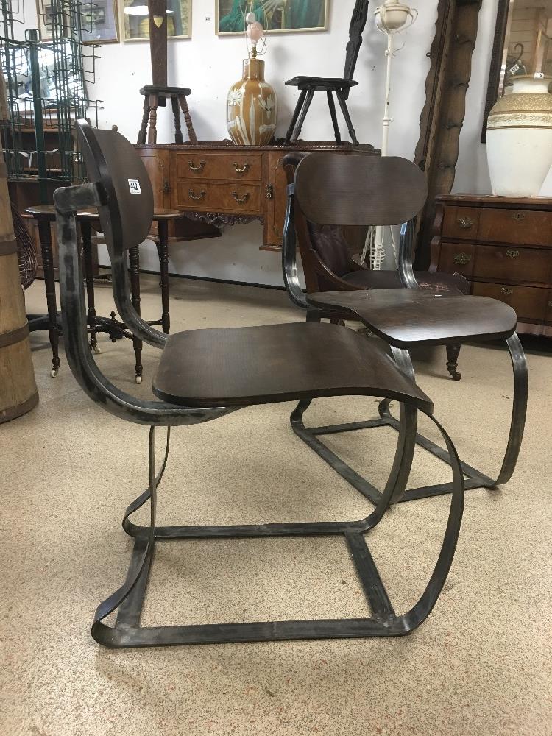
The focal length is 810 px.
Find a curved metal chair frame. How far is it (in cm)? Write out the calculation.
Location: (198, 416)
Endpoints: (54, 195), (352, 637)
Apparent size = √((352 − 54)² + (637 − 195)²) = 533 px
Real size ≈ 80.6 cm
Depth = focal length × real size / apparent size = 810 × 80.6 / 533 = 122.5 cm
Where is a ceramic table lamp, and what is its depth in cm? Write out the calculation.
Location: (252, 96)
Endpoints: (250, 144), (253, 13)
Apparent size = √((253 − 250)² + (144 − 13)²) = 131 px
Real size ≈ 48.7 cm
Depth = focal length × real size / apparent size = 810 × 48.7 / 131 = 301.1 cm
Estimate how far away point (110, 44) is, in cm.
371.6
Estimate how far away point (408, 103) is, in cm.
300.5
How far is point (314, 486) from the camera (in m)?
1.658
